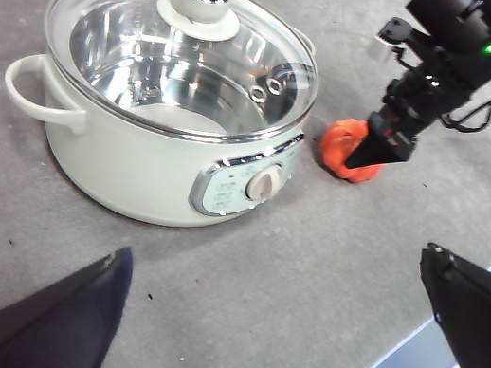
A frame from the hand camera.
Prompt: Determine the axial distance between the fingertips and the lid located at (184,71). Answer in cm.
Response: 38.1cm

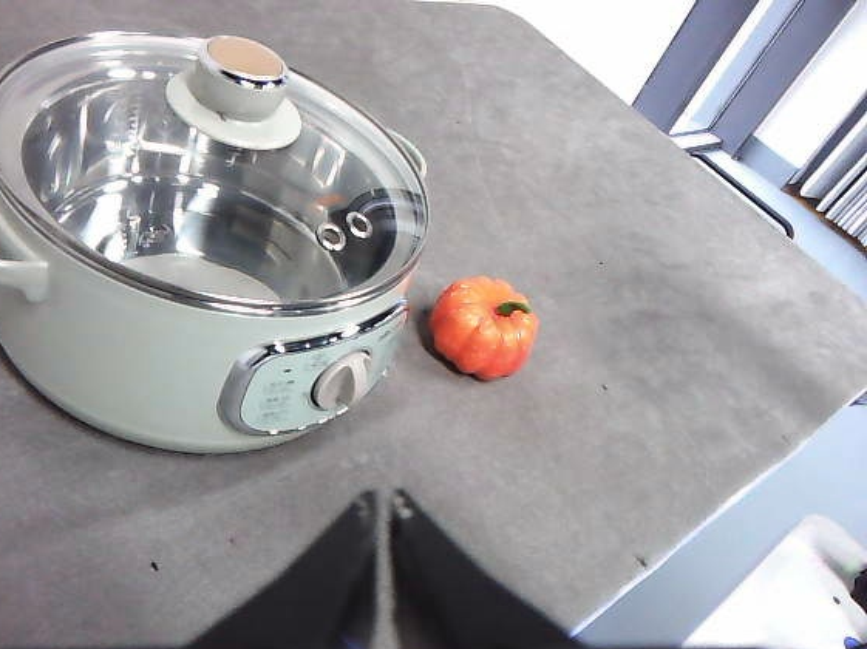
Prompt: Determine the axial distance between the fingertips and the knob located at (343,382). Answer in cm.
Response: 23.9cm

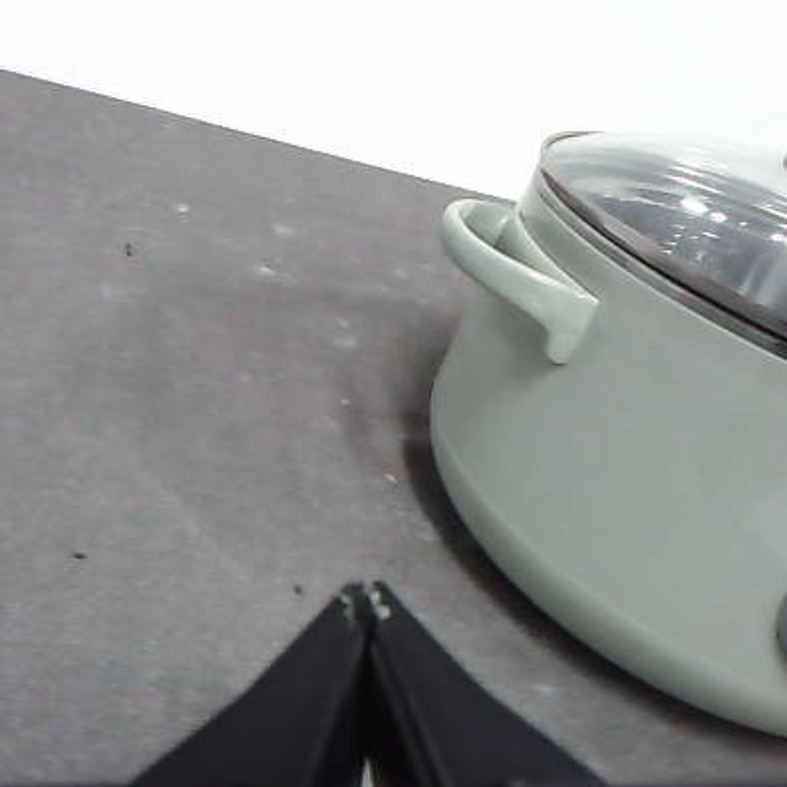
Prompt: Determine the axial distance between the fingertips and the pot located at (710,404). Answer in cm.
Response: 13.0cm

